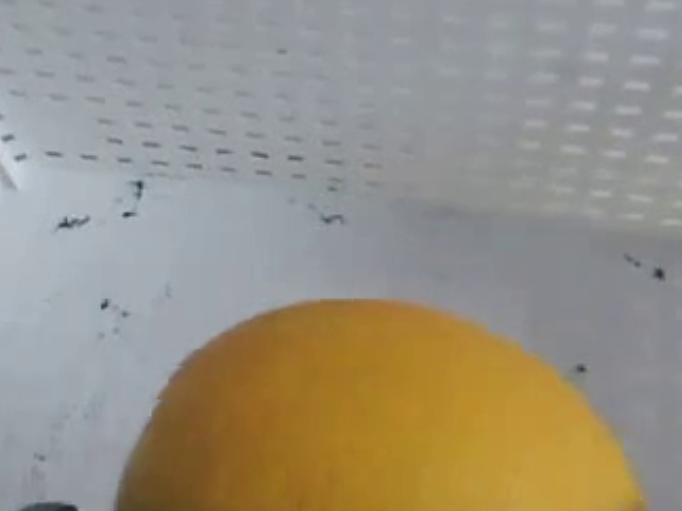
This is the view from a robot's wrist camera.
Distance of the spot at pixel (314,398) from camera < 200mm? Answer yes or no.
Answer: yes
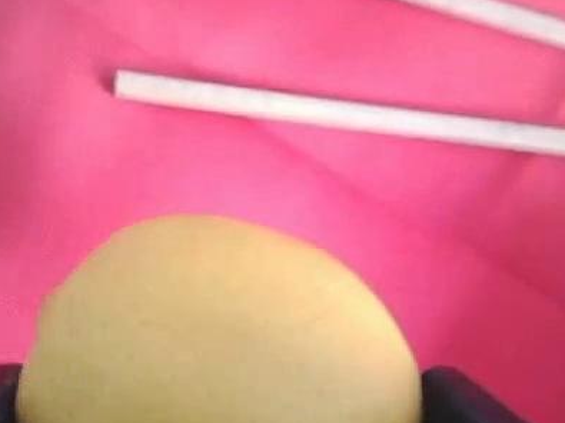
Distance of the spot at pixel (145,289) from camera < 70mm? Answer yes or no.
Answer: no
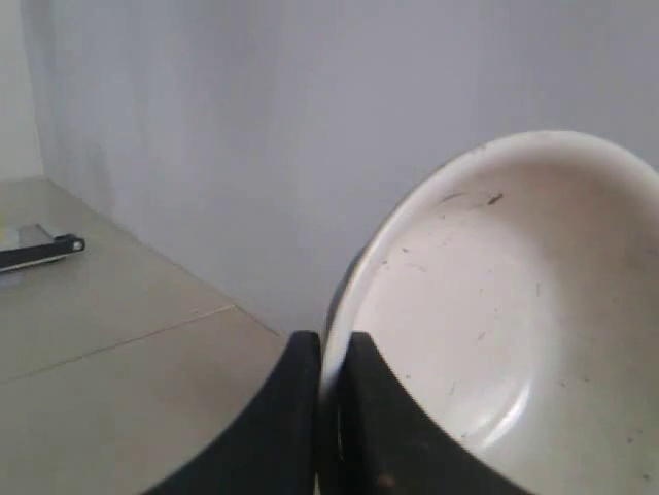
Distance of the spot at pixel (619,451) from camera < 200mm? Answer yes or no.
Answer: yes
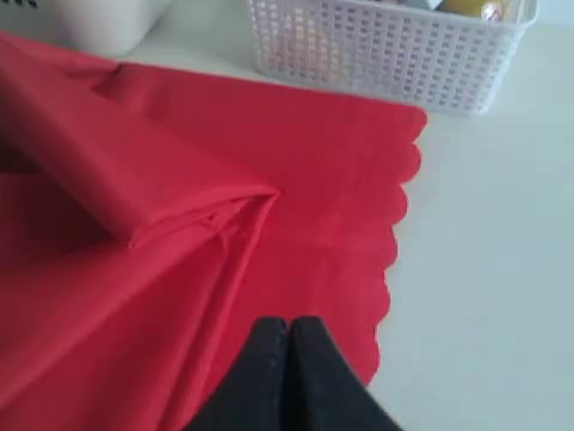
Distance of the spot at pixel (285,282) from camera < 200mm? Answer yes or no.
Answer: no
